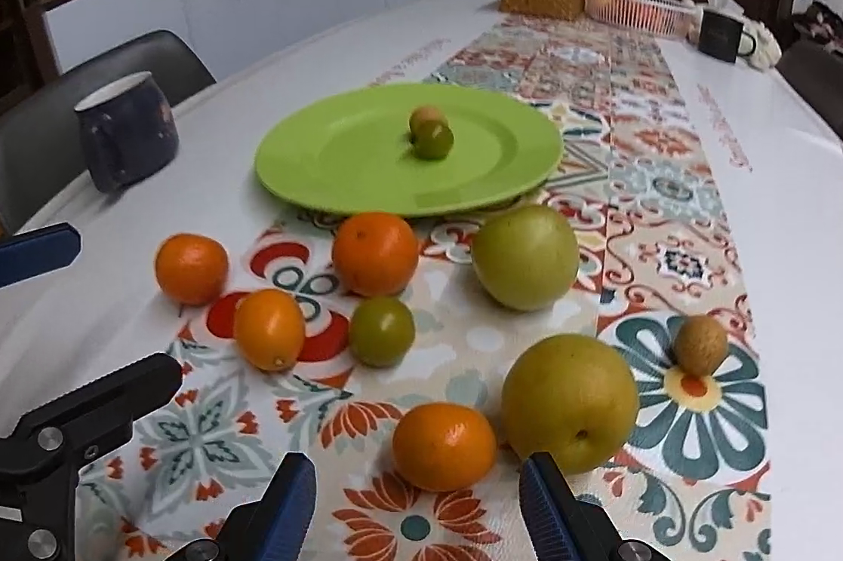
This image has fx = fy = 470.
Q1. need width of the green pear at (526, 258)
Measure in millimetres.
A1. About 48 mm, judging by the image.

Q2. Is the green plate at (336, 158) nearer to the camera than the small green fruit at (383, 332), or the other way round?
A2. It's the small green fruit.

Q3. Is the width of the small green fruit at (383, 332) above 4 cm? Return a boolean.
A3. false

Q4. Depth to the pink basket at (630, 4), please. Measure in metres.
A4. Somewhere near 0.670 m.

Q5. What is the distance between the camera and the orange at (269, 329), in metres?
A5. Its depth is about 0.186 m.

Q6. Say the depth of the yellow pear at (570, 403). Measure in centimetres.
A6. Its depth is about 13.8 cm.

